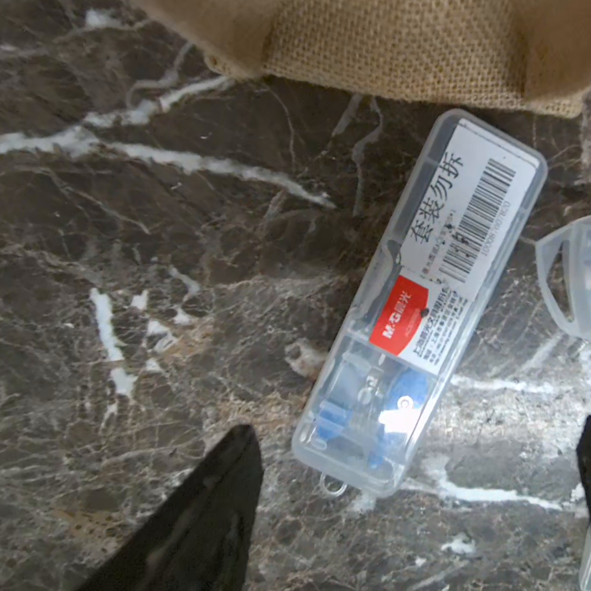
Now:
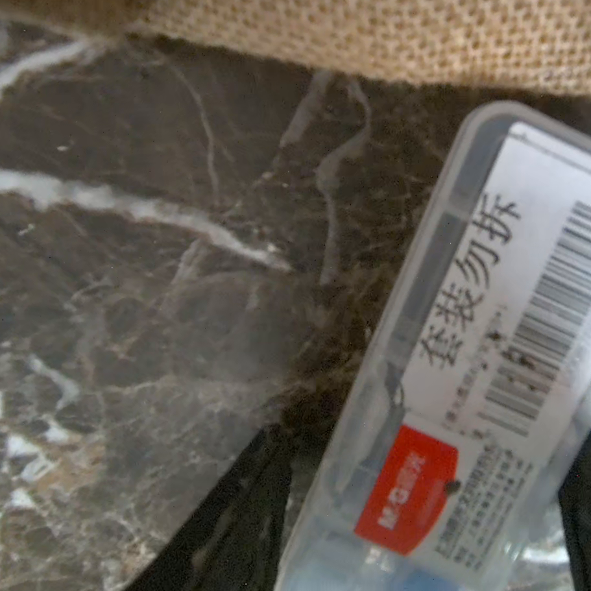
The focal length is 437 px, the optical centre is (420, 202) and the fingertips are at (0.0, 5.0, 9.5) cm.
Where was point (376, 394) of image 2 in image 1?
[386, 258]
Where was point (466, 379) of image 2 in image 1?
[433, 250]
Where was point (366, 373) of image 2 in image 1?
[382, 249]
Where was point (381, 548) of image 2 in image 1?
[383, 350]
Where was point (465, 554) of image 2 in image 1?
[430, 354]
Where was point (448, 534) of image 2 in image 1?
[421, 341]
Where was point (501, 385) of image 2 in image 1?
[452, 253]
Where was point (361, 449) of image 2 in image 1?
[375, 292]
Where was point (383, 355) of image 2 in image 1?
[390, 237]
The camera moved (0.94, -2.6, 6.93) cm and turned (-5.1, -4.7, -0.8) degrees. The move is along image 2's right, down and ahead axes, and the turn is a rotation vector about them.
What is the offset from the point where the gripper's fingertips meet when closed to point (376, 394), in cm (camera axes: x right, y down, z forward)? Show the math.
Match in image 1: (386, 258)
Lens distortion: small
Corrected for the turn = (386, 258) rotated by (5.1, 4.7, 0.8) degrees = (422, 218)
Shift in y = 218 - 394 = -176 px
Pixels from centre = 218 - 202 = 16 px
Depth = (focal length * move down - pixels from centre * move ahead) / shift = (437 * (-2.6) - 16 * 6.93) / (-176) = (-1136.2 - 110.88) / (-176) = -1247.08 / (-176) = 7.1 cm
Right of the camera: about -0.7 cm
Down from the camera: about 2.9 cm
From the fingertips = (right, down, depth) - fingertips = (-0.7, 2.9, 7.1) - (0.0, 5.0, 9.5) = (-0.7, -2.1, -2.4) cm
Between the fingers? no
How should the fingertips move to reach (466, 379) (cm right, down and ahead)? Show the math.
Match in image 1: (433, 250)
Lens distortion: small
Corrected for the turn = (433, 250) rotated by (5.1, 4.7, 0.8) degrees = (468, 211)
Shift in y = 211 - 379 = -168 px
Pixels from centre = 211 - 202 = 9 px
Depth = (focal length * move down - pixels from centre * move ahead) / shift = (437 * (-2.6) - 9 * 6.93) / (-168) = (-1136.2 - 62.37) / (-168) = -1198.57 / (-168) = 7.1 cm
Right of the camera: about 0.8 cm
Down from the camera: about 2.7 cm
From the fingertips = (right, down, depth) - fingertips = (0.8, 2.7, 7.1) - (0.0, 5.0, 9.5) = (0.8, -2.3, -2.4) cm
Between the fingers? no
